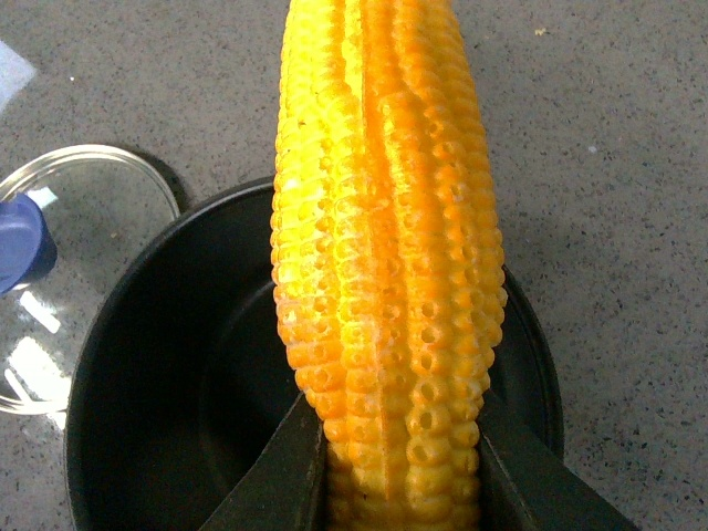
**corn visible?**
Yes

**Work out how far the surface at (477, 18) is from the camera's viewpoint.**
26.8 cm

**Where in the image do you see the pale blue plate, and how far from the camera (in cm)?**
Not found

